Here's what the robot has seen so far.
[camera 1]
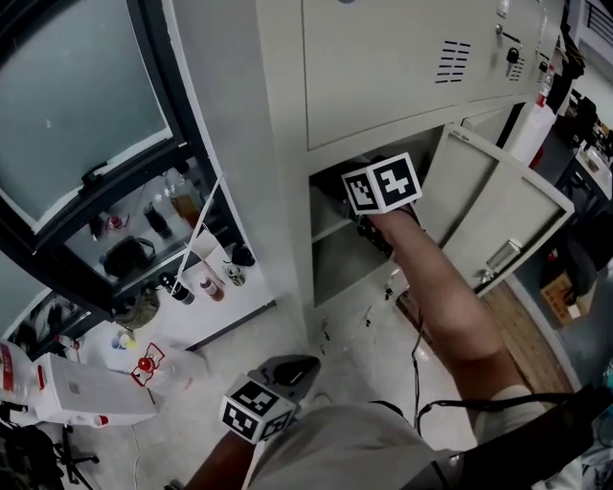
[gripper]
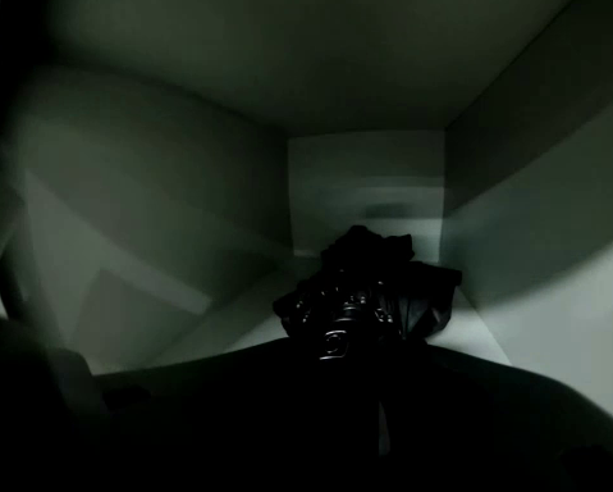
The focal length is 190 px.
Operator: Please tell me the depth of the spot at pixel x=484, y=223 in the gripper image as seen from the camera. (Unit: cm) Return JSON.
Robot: {"answer_cm": 15.5}
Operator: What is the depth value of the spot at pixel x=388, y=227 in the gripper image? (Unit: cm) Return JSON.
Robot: {"answer_cm": 30.9}
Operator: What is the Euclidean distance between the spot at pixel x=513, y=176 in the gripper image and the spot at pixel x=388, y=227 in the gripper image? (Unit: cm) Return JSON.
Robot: {"answer_cm": 21.3}
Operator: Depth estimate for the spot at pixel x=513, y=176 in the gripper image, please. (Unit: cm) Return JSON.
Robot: {"answer_cm": 10.0}
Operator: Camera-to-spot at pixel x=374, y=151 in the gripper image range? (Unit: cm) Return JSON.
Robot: {"answer_cm": 28.3}
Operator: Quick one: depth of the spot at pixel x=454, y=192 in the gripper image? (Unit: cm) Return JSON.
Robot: {"answer_cm": 22.7}
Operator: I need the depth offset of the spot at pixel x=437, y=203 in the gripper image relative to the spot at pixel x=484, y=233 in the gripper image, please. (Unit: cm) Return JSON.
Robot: {"answer_cm": 11.6}
